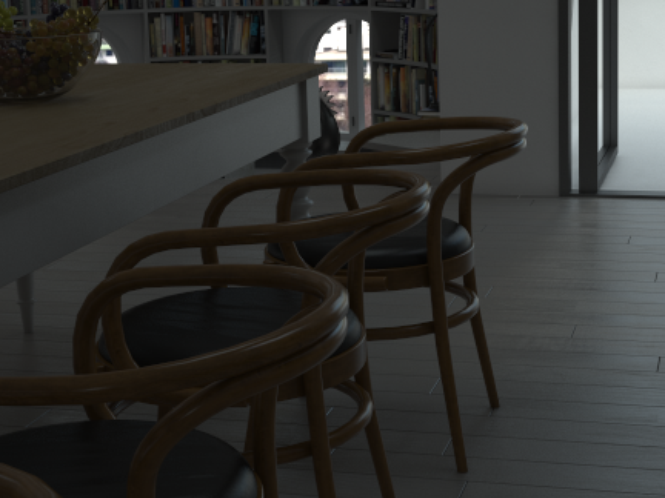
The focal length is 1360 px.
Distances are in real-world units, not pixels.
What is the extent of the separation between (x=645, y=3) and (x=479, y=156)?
22.7 ft

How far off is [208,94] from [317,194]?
2.96m

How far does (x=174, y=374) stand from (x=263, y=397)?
0.42 m

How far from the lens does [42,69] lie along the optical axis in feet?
9.65

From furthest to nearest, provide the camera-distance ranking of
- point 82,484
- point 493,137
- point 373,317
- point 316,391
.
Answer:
point 373,317
point 493,137
point 316,391
point 82,484

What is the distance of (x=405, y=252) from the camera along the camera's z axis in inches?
115

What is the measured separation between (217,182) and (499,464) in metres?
3.67

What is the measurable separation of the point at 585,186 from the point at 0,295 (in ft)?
8.39

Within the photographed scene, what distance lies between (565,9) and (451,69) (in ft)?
1.84

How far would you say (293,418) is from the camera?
132 inches

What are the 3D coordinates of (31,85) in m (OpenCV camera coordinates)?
(-0.65, -0.35, 2.96)

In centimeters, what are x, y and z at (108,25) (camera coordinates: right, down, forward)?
(-177, -178, 1084)

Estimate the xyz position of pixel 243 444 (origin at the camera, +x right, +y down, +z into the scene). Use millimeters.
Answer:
(-201, 449, 3192)

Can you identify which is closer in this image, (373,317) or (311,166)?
(311,166)

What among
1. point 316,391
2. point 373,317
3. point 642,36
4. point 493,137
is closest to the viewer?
point 316,391

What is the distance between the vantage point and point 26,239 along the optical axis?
90.9 inches

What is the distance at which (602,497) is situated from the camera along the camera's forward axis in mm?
2819

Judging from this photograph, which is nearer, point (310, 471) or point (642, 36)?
point (310, 471)

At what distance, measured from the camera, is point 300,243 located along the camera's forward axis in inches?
118

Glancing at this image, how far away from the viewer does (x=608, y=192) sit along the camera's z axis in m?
5.82

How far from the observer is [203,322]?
2427 mm

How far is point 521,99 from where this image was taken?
5.81 meters
